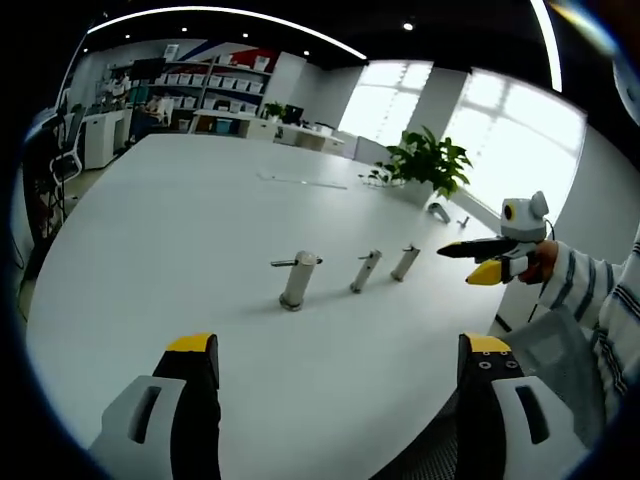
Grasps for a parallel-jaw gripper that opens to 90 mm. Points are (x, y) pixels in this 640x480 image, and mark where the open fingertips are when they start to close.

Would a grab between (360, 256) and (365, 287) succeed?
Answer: Yes

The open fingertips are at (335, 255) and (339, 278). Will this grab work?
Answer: No

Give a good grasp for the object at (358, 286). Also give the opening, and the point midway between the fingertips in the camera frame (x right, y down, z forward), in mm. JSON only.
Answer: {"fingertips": [[360, 260], [368, 283]], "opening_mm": 43, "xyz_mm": [37, 34, 259]}

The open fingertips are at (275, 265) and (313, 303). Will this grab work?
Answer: Yes

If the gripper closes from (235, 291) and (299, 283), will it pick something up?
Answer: No

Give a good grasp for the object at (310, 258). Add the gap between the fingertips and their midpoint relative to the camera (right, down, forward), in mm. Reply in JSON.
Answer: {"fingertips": [[261, 285], [318, 277]], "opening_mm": 63, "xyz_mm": [-41, 36, 198]}

